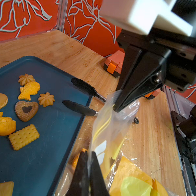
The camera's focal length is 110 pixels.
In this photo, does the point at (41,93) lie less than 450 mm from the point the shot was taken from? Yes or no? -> Yes.
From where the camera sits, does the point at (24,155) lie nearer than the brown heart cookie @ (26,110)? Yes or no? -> Yes.
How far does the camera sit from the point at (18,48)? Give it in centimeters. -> 39.3
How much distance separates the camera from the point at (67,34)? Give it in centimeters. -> 72.1
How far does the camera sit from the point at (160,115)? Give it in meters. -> 0.475
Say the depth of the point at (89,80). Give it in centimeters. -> 43.8
